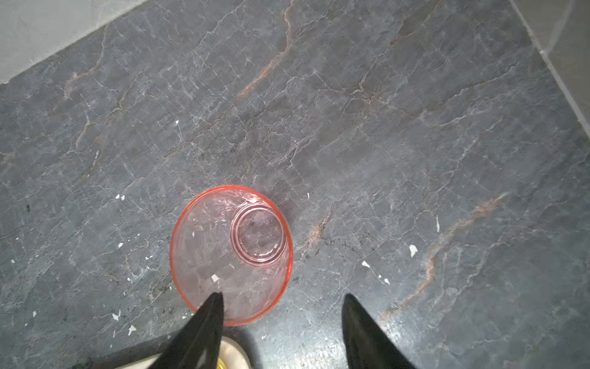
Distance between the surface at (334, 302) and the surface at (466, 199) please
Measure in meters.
Roughly 0.160 metres
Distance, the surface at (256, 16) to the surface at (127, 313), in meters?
Roughly 0.357 metres
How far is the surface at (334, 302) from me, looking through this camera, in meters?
Roughly 0.209 metres
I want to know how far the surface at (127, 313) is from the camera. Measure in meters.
Roughly 0.237 metres
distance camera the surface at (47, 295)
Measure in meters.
Roughly 0.252 metres
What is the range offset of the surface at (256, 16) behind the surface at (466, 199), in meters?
Roughly 0.044 metres
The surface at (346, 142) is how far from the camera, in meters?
Roughly 0.220 metres
